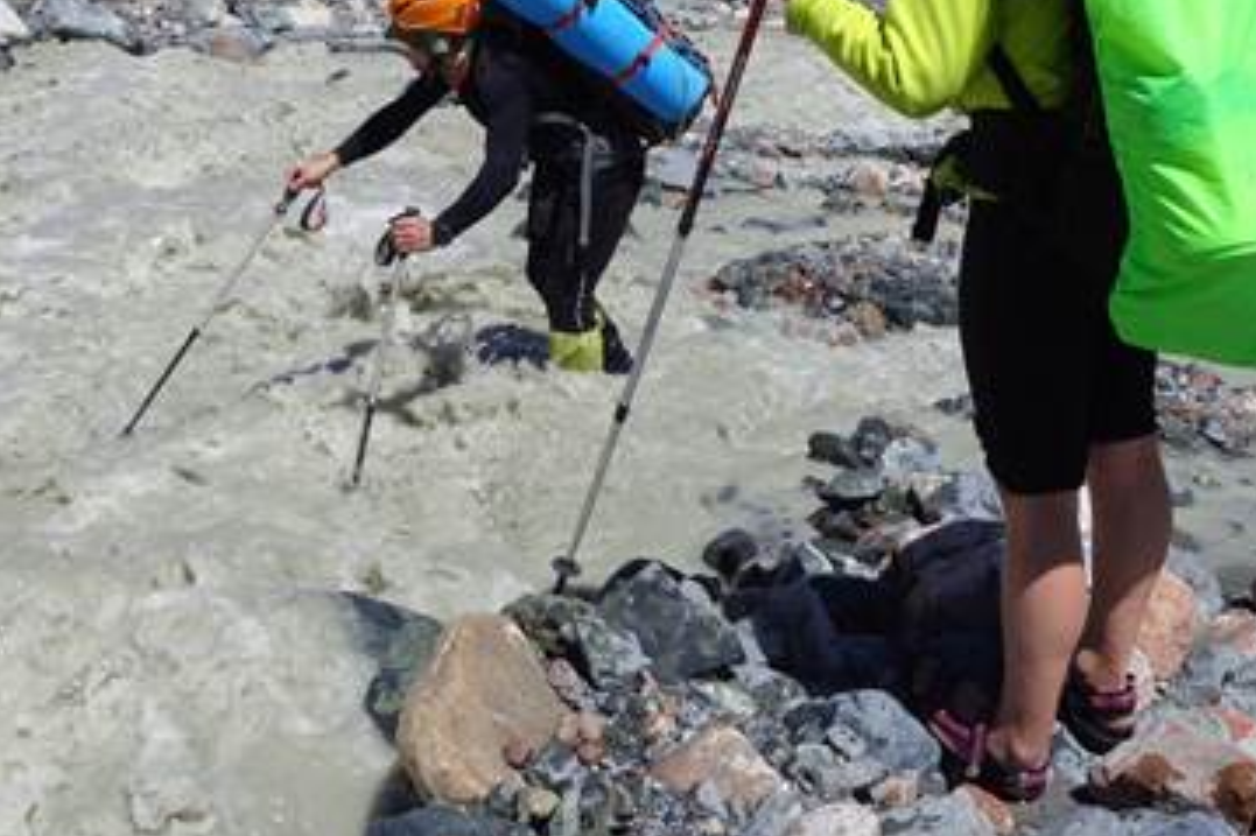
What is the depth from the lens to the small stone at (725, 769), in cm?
421.5
